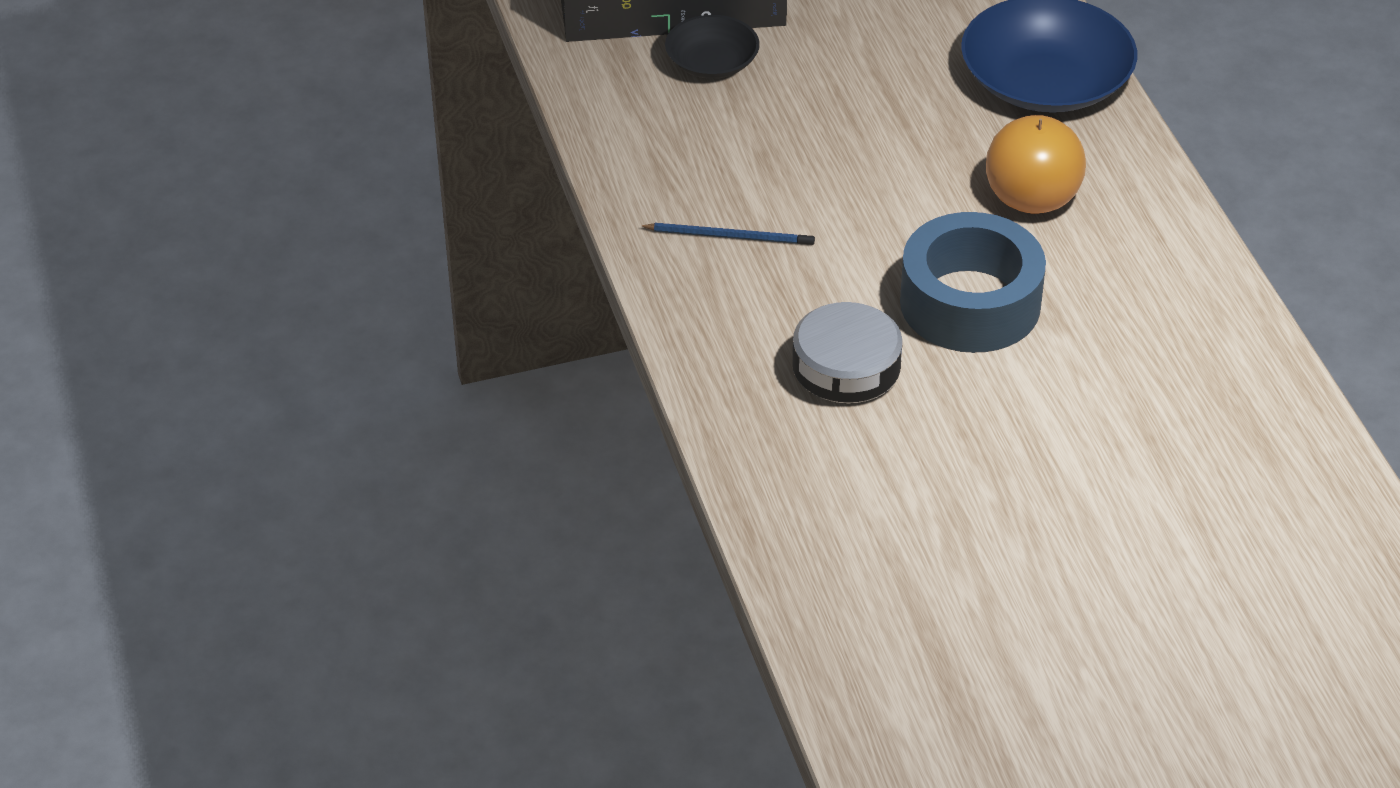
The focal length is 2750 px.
* **the pencil at (x=731, y=233) ↔ the bowl at (x=1049, y=53) distance:** 0.4 meters.
* **the bowl at (x=1049, y=53) observed depth:** 2.4 meters.
* **depth of the pencil at (x=731, y=233):** 2.3 meters.
* **the can at (x=847, y=352)–point (x=657, y=223) distance:** 0.2 meters.
* **spatial distance point (x=1049, y=166) to point (x=768, y=517):** 0.4 meters.
* **the can at (x=847, y=352) depth value:** 2.1 meters.
* **viewer distance to point (x=1057, y=158):** 2.2 meters.
* **point (x=1045, y=180) depth:** 2.2 meters.
